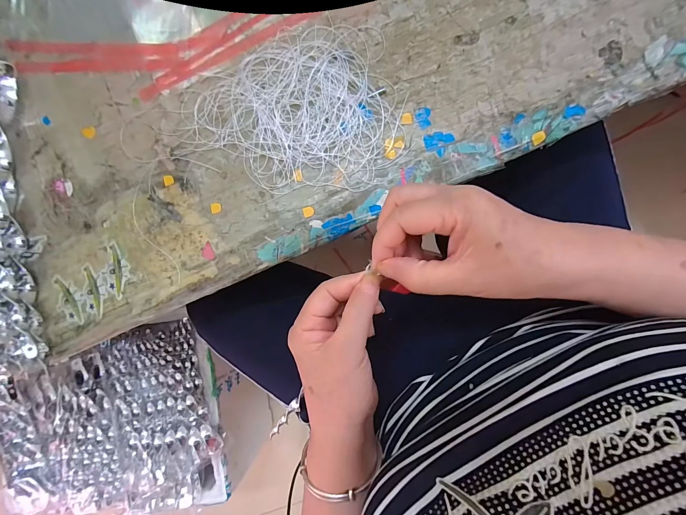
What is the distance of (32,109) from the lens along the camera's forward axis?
0.360 m

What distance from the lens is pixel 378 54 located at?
0.302m

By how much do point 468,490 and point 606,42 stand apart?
0.371 meters

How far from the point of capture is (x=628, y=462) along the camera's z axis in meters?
0.127

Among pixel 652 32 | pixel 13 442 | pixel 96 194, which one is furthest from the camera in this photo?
pixel 13 442

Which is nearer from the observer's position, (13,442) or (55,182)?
(55,182)

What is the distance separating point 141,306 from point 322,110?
28.3cm

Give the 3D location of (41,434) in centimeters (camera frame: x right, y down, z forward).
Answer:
(-66.8, 39.3, 67.7)

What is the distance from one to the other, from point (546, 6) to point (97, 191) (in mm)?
493

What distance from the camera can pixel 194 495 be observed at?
68.7 centimetres

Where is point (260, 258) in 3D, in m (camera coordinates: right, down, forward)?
(-0.085, 0.001, 0.316)

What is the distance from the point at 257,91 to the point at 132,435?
2.390 ft

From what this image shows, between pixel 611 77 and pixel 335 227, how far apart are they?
0.279m

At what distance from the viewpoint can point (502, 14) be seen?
0.286 m

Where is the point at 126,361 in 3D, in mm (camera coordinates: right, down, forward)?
(-481, 231, 678)

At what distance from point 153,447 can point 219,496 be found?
19.1 centimetres

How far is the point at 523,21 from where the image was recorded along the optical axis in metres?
0.283

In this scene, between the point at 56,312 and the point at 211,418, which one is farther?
the point at 211,418

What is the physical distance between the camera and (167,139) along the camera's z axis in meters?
0.334

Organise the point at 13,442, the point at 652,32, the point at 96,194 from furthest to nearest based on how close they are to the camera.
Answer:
the point at 13,442 → the point at 96,194 → the point at 652,32

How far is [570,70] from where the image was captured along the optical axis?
27.7cm

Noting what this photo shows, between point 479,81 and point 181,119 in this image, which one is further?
point 181,119

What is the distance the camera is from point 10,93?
34.5 cm
